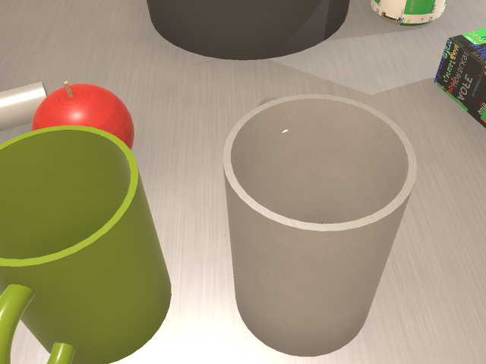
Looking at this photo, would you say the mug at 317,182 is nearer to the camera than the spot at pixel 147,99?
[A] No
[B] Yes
B

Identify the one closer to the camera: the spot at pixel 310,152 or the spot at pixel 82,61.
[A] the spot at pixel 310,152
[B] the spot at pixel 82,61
A

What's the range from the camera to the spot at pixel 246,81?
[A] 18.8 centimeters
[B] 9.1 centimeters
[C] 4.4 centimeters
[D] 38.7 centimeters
D

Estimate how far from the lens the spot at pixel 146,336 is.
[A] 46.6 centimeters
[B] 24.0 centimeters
B

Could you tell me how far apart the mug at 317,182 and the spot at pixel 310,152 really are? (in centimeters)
2.2 centimeters

